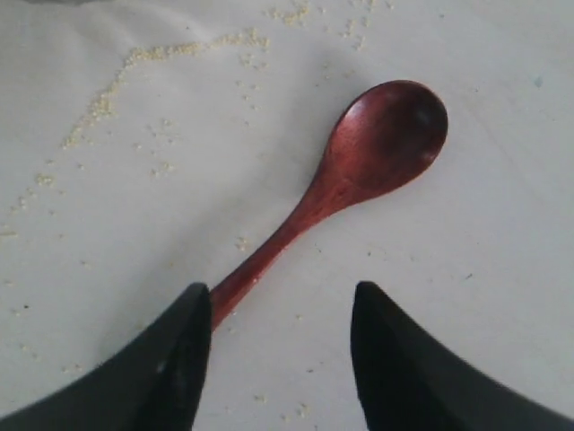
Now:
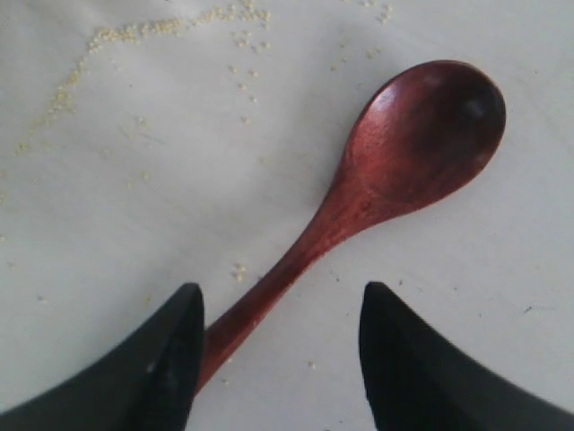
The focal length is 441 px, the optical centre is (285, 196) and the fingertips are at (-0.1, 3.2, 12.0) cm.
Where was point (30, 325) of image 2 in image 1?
[75, 283]
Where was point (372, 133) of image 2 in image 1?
[347, 135]
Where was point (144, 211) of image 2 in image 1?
[167, 194]
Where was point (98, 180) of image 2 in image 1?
[130, 169]
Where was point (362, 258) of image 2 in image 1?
[339, 233]
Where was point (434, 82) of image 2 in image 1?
[394, 97]
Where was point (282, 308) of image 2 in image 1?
[276, 272]
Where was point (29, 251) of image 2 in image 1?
[74, 225]
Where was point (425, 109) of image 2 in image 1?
[387, 118]
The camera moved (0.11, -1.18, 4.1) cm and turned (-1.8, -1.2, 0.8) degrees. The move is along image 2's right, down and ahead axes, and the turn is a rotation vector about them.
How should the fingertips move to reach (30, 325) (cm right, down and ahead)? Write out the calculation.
Match in image 1: (75, 283)
Lens distortion: small
With the camera's turn undone = (75, 283) rotated by (1.8, 1.2, -0.8) degrees = (88, 271)
Disparity in x = 88 - 30 = 58 px
Pixels from centre = 88 - 285 = -197 px
Depth = (focal length × move right - pixels from centre × move ahead) / disparity = (441 × 0.11 - (-197) × 4.1) / 58 = (48.51 - (-807.7)) / 58 = 856.21 / 58 = 14.8 cm
Right of the camera ≈ -8.4 cm
Down from the camera ≈ 4.3 cm
Offset = (right, down, depth) - fingertips = (-8.4, 4.3, 14.8) - (-0.1, 3.2, 12.0) = (-8.3, 1.1, 2.8) cm
Between the fingers? no
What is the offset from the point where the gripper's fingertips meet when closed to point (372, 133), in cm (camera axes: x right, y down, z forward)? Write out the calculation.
Match in image 1: (347, 135)
Lens distortion: small
With the camera's turn undone = (347, 135) rotated by (1.8, 1.2, -0.8) degrees = (356, 120)
Disparity in x = 356 - 372 = -16 px
Pixels from centre = 356 - 285 = 71 px
Depth = (focal length × move right - pixels from centre × move ahead) / disparity = (441 × 0.11 - 71 × 4.1) / (-16) = (48.51 - 291.1) / (-16) = -242.59 / (-16) = 15.2 cm
Right of the camera = (x - centre x) × depth / focal length = (372 - 285) × 15.2 / 441 = 3.0 cm
Down from the camera = (y - centre y) × depth / focal length = (133 - 196) × 15.2 / 441 = -2.2 cm
Offset = (right, down, depth) - fingertips = (3.0, -2.2, 15.2) - (-0.1, 3.2, 12.0) = (3.1, -5.4, 3.2) cm
Between the fingers? no
